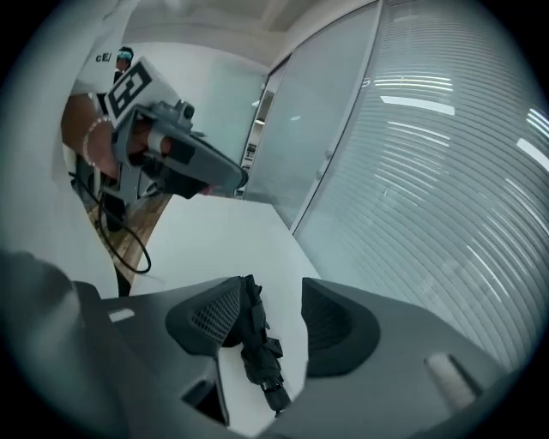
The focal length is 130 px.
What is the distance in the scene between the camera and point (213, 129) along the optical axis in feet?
6.087

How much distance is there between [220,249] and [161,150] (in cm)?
38.6

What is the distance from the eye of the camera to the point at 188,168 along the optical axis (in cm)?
10.5

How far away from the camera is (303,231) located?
1.954ft

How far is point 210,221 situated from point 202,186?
0.427m

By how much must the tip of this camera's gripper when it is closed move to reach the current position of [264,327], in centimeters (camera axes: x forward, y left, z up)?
(13.1, 1.6, -19.2)

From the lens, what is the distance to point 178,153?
0.094 m

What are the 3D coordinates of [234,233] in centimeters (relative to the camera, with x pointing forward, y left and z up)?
(51.5, 16.4, -6.5)

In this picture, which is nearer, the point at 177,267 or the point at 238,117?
the point at 177,267

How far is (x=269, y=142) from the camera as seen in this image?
1.091 m

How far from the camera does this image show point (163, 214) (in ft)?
1.465

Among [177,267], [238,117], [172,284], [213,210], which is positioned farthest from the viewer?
[238,117]

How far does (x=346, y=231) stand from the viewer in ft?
1.347

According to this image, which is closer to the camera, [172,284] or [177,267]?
[172,284]

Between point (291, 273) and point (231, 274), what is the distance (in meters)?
0.204

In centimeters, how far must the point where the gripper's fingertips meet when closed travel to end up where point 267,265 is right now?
34.6

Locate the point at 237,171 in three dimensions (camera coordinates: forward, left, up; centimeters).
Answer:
(13.5, 4.1, 5.0)

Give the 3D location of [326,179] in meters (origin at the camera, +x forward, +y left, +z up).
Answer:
(0.505, -0.213, 0.158)

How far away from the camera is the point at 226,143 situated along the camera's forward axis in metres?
2.057

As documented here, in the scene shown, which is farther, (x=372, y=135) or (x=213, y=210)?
(x=213, y=210)

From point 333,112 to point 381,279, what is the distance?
68.5cm

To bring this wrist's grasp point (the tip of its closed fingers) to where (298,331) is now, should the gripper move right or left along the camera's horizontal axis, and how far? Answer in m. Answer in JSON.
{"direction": "right", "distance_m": 0.070}

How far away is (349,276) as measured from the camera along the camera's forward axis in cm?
37.4

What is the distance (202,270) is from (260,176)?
104.2cm

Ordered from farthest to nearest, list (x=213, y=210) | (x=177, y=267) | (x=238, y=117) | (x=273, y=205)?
1. (x=238, y=117)
2. (x=273, y=205)
3. (x=213, y=210)
4. (x=177, y=267)

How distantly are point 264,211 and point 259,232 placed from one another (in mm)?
206

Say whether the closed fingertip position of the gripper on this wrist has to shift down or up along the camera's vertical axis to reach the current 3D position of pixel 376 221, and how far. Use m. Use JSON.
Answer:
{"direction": "up", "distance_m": 0.042}
